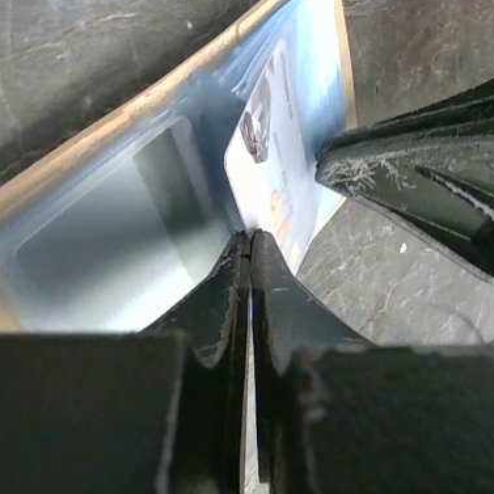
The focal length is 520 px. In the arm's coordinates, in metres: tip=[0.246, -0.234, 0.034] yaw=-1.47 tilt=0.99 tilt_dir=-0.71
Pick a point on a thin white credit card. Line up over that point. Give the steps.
Thin white credit card: at (269, 167)
Going straight down, the gripper lands at: (203, 232)
Offset right in the image ≈ 0.015 m
Offset up in the image ≈ 0.021 m
Image right, in the arm's axes = (cos(yaw), sin(yaw)) = (cos(-1.47), sin(-1.47)) = (0.101, -0.995)
Image up, in the arm's axes = (-sin(yaw), cos(yaw)) = (0.995, 0.101)
Move = offset right × image right + offset up × image up = 0.015 × (0.101, -0.995) + 0.021 × (0.995, 0.101) = (0.022, -0.013) m
New position = tip + move = (0.246, -0.234) + (0.022, -0.013) = (0.268, -0.247) m
Distance to move = √(0.022² + (-0.013)²) = 0.026 m
Lined up already (within 0.02 m)? 0.026 ≥ 0.02, so no
